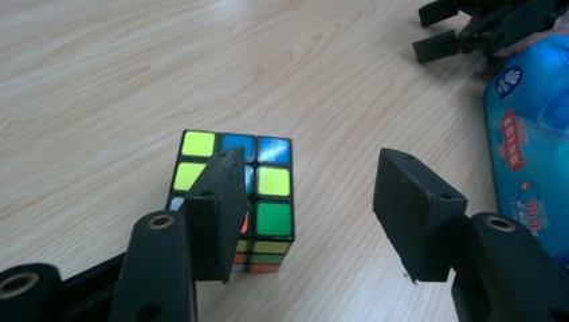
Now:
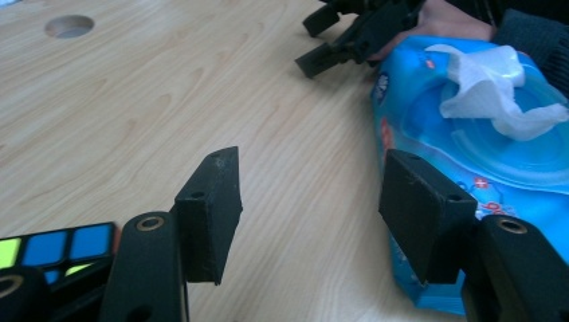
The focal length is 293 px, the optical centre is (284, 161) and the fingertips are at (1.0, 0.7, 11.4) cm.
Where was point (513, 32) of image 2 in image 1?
out of view
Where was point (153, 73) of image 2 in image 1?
[276, 29]
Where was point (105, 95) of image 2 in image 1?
[234, 41]
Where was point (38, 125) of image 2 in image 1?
[177, 54]
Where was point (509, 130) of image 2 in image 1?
out of view
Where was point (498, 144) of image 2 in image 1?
out of view
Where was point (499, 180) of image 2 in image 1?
out of view
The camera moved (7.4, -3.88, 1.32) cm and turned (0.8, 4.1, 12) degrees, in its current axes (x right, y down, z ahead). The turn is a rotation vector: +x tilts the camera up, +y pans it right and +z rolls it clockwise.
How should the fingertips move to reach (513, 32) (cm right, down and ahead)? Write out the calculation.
In image 1: out of view, so can't triangulate
Estimated depth ≈ 24.9 cm
Right of the camera ≈ 19.7 cm
Down from the camera ≈ -11.1 cm
From the fingertips = (right, down, depth) - fingertips = (19.7, -11.1, 24.9) - (1.0, 0.7, 11.4) = (18.7, -11.8, 13.5) cm
Between the fingers? no
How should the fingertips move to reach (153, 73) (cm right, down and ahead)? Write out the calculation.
In image 1: (276, 29)
Lens distortion: small
With the camera's turn undone = (276, 29) rotated by (-0.8, -4.1, -12) degrees = (228, 40)
Shift in x = 228 - 153 = 75 px
Pixels from centre = 228 - 284 = -56 px
Depth = (focal length * move right - pixels from centre * move ahead) / shift = (293 * 7.4 - (-56) * 1.32) / 75 = (2168.2 - (-73.92)) / 75 = 2242.12 / 75 = 29.9 cm
Right of the camera ≈ -13.5 cm
Down from the camera ≈ -9.1 cm
From the fingertips = (right, down, depth) - fingertips = (-13.5, -9.1, 29.9) - (1.0, 0.7, 11.4) = (-14.5, -9.8, 18.5) cm
Between the fingers? no
